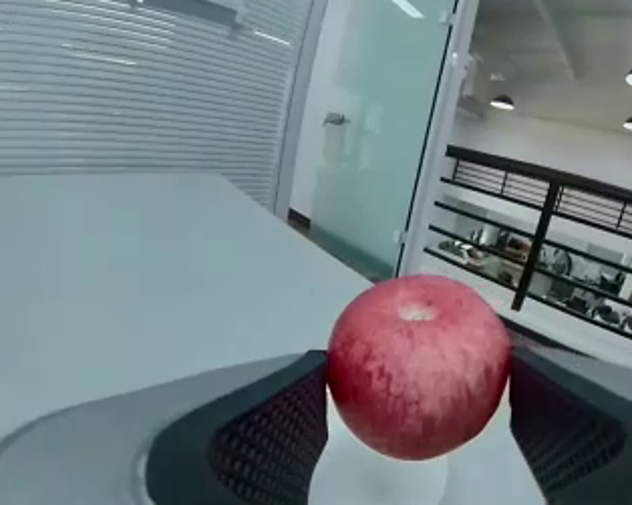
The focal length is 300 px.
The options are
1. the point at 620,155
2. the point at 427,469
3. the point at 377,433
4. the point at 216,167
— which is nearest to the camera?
the point at 377,433

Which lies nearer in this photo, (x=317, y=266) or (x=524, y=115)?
(x=317, y=266)

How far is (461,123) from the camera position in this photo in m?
6.003

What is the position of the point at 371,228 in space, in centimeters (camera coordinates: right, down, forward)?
(38.0, -16.7, 212.9)

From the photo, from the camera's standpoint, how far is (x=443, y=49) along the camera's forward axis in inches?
56.77

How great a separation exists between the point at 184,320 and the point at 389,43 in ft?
6.848

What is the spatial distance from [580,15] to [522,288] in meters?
4.458

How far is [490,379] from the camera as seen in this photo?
0.082 m

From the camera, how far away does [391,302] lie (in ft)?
0.330

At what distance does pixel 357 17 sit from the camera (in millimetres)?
1875

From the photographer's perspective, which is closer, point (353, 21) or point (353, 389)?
point (353, 389)

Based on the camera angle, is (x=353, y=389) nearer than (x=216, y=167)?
Yes

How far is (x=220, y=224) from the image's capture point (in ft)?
1.954

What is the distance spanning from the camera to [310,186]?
2.583 m

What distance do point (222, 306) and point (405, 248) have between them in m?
1.713

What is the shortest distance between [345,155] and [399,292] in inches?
87.97

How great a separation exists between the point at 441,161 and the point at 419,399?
1.896 metres

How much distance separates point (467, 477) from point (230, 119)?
107.9 cm

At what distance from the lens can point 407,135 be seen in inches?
69.09

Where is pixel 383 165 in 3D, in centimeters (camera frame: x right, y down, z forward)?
(42.9, -57.6, 194.4)

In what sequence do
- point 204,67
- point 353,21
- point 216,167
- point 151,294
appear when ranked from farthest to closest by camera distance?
point 353,21, point 216,167, point 204,67, point 151,294

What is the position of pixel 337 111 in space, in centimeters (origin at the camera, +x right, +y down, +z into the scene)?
(11.6, -106.9, 220.2)

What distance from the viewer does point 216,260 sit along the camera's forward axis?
469 mm
